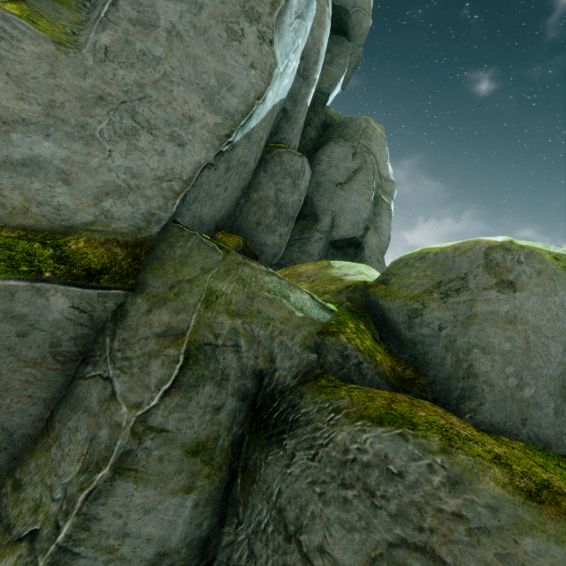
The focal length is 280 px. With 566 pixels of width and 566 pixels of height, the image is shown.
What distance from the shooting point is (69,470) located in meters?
2.53

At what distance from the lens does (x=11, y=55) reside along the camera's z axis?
3.72 meters

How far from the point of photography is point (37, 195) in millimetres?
3770

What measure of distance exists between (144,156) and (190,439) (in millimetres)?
4052

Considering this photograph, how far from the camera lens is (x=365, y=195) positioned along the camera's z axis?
1008cm

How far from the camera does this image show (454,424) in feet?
9.53

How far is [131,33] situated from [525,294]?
6715mm

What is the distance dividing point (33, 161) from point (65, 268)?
5.87 feet

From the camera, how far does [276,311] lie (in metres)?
3.59

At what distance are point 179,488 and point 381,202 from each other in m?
10.7

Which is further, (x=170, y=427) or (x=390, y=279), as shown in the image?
(x=390, y=279)

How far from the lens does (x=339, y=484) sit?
2.76m

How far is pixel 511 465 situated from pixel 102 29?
735cm

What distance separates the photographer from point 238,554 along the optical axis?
2955 millimetres

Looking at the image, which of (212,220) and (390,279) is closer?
(390,279)

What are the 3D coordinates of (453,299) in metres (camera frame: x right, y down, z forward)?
(2.33, 0.22, 3.88)

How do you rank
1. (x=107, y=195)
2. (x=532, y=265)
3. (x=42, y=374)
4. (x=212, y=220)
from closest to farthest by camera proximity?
(x=42, y=374) → (x=532, y=265) → (x=107, y=195) → (x=212, y=220)

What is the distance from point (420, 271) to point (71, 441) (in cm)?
509

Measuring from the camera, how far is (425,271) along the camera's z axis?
4629mm

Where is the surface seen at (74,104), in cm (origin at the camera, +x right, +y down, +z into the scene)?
(-296, -253, 402)

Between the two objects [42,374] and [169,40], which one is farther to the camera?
[169,40]

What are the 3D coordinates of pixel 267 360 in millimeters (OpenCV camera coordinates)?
(-187, 937, 3428)

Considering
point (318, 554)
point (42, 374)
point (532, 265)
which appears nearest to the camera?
point (318, 554)
